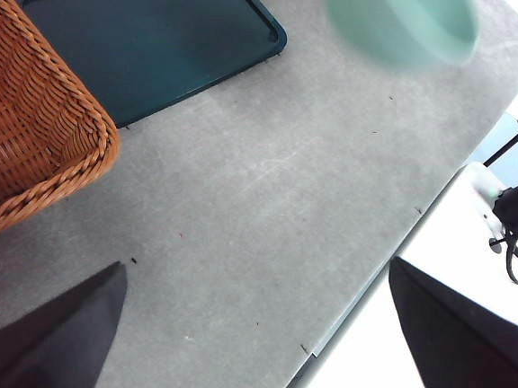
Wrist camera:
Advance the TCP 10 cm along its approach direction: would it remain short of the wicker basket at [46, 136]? Yes.
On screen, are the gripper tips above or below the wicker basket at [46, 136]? Below.
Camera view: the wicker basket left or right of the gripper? left
